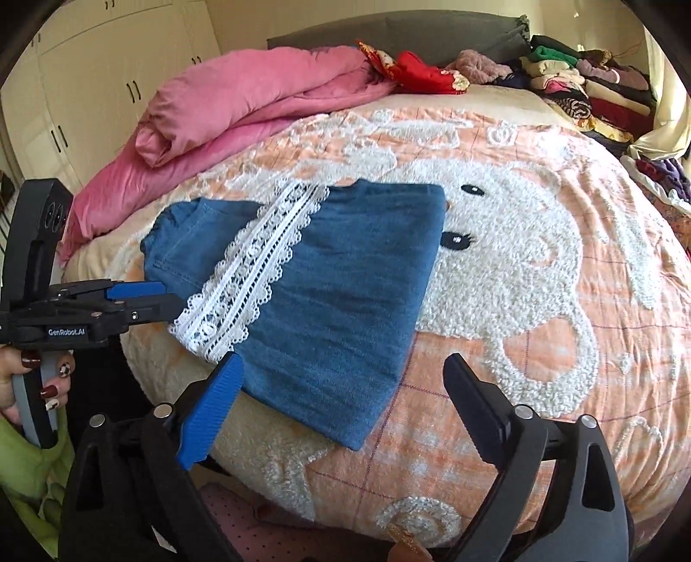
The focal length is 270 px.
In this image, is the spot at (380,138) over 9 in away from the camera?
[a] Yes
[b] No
[a]
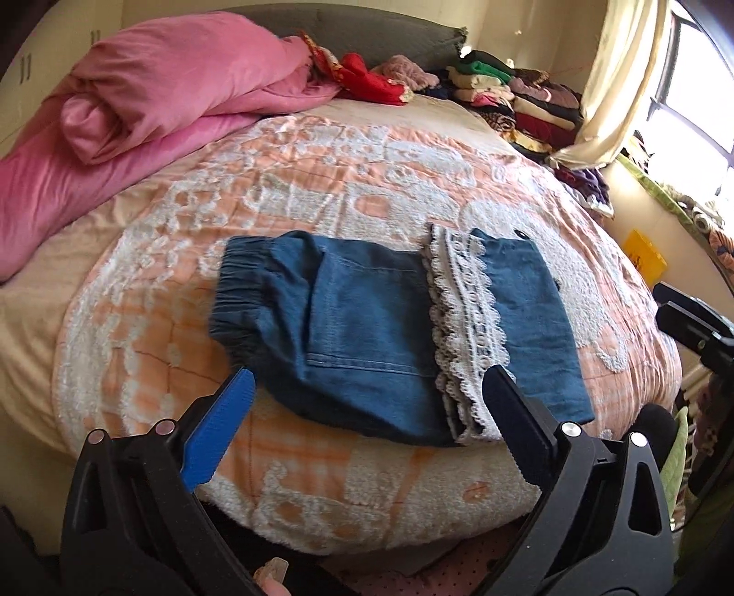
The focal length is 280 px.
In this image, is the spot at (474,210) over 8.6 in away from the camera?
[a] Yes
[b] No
[a]
